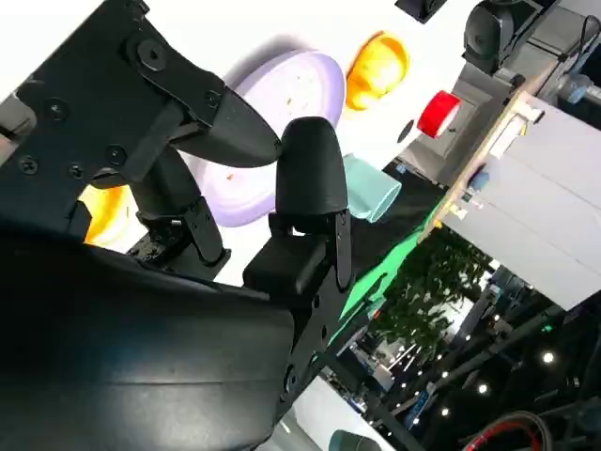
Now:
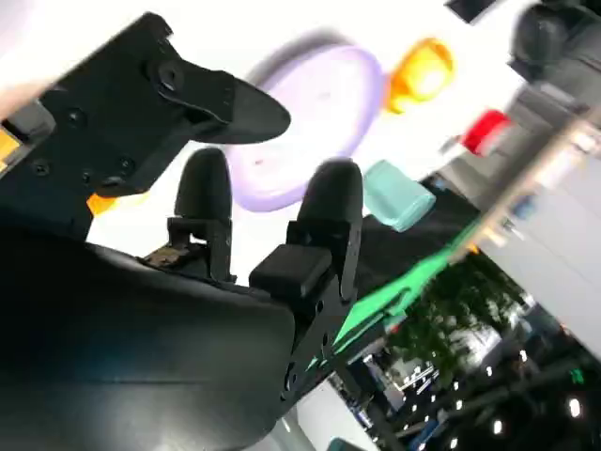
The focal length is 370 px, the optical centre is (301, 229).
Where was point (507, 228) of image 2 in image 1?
[466, 200]
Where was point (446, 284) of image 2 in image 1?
[418, 263]
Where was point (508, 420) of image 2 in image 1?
[491, 380]
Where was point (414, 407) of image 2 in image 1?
[403, 384]
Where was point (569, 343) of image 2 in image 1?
[534, 297]
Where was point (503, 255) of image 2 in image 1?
[466, 226]
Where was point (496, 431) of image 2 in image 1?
[482, 391]
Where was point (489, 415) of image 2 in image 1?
[474, 378]
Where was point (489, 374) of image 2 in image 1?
[468, 340]
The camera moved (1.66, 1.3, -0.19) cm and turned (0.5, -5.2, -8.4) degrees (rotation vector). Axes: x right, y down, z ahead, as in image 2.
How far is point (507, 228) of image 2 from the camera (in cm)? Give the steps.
Match in image 1: (466, 200)
Lens distortion: small
Without the rotation = (466, 200) rotated by (-0.5, 5.2, 8.4) degrees = (510, 230)
Parallax in x = 510 - 507 = 3 px, too small to triangulate
Estimated depth ≈ 228.1 cm
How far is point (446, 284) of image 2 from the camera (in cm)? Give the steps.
Match in image 1: (418, 263)
Lens distortion: small
Without the rotation = (418, 263) rotated by (-0.5, 5.2, 8.4) degrees = (449, 287)
Parallax in x = 449 - 446 = 3 px, too small to triangulate
Estimated depth ≈ 376.3 cm
